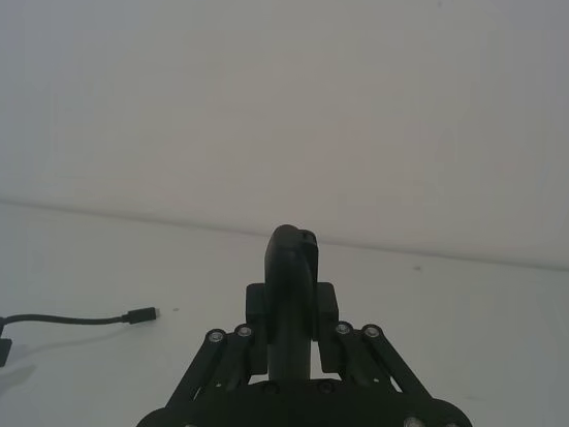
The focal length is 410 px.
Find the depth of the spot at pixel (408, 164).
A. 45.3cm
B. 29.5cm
A
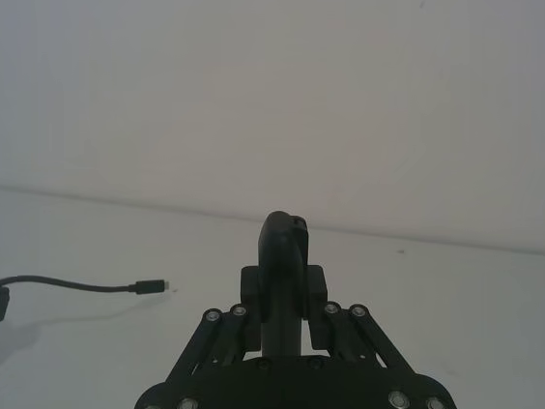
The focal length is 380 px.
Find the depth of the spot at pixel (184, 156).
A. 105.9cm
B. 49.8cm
B
